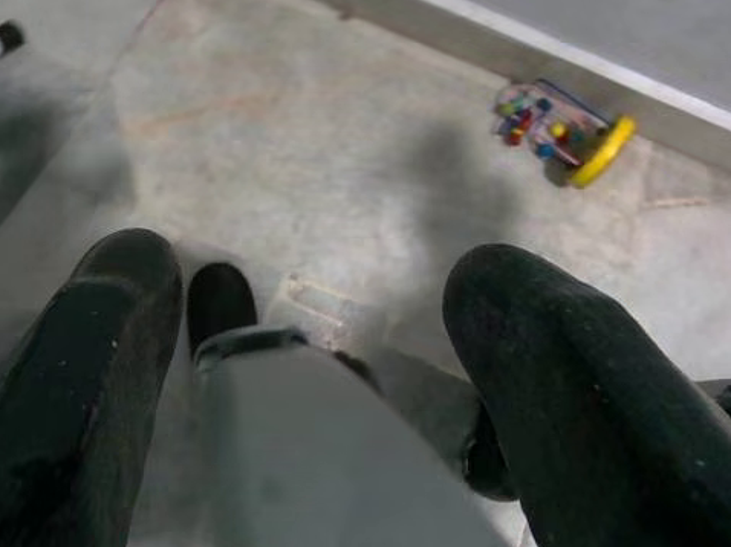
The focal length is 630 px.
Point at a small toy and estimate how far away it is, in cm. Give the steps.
Position in the image: (539, 113)
Endpoints: (539, 156), (576, 98)
Span in the image = sqrt((576 - 539)^2 + (156 - 98)^2) = 69 px
Real span ≈ 7.2 cm
Distance from the camera = focal length * real span / span in the image = 630 * 7.2 / 69 = 65.7 cm
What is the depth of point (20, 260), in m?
0.637
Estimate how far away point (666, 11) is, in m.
0.518
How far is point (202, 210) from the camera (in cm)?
65.8
